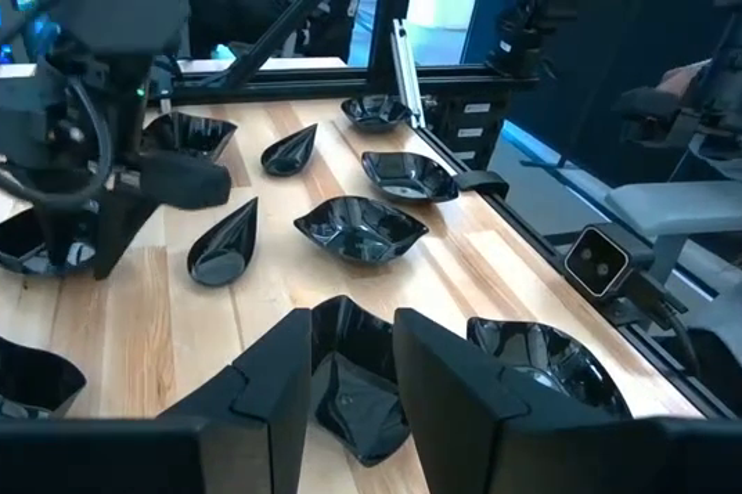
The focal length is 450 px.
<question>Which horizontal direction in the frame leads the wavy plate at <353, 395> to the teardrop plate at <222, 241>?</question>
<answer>left</answer>
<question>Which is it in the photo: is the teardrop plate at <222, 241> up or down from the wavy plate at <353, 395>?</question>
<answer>up</answer>
